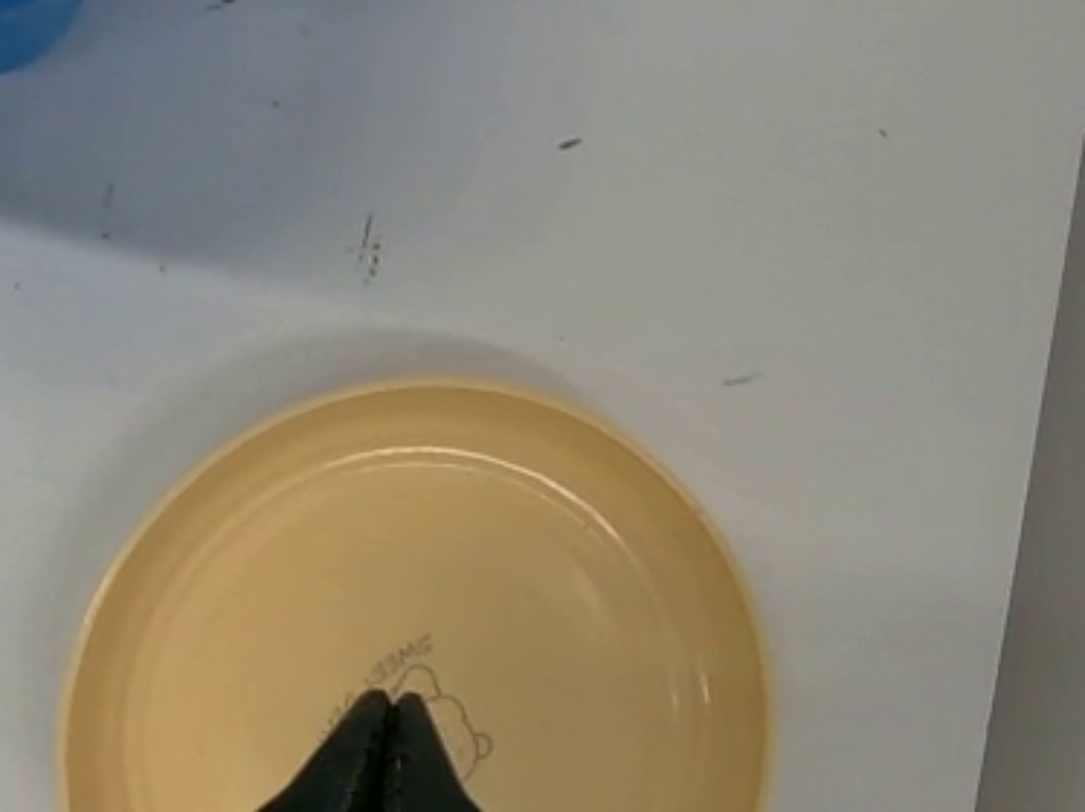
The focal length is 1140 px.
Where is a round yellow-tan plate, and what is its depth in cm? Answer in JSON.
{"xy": [462, 543], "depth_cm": 32.3}
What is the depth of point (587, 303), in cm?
33.3
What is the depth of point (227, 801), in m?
0.313
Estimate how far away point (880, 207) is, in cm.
35.5
